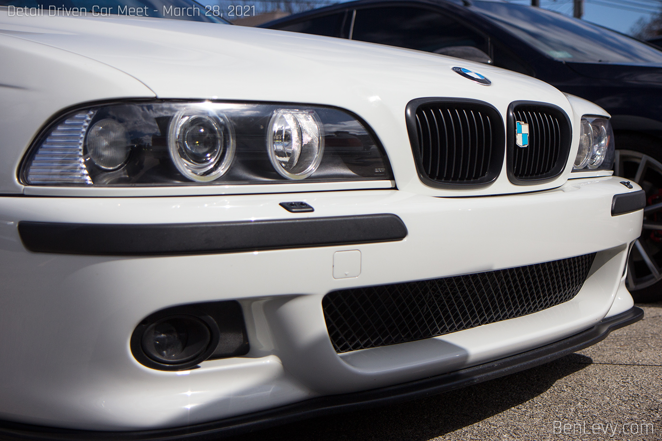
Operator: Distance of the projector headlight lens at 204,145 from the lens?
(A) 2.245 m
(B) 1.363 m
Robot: B
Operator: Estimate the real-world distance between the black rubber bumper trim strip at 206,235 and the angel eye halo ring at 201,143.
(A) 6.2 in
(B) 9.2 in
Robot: A
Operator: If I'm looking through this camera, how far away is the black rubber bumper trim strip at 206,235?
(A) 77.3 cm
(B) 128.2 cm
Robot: B
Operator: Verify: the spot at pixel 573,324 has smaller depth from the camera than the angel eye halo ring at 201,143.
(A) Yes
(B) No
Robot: B
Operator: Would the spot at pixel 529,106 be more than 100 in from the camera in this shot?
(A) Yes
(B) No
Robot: B
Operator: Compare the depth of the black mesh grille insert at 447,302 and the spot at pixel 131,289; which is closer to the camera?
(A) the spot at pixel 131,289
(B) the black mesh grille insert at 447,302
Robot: A
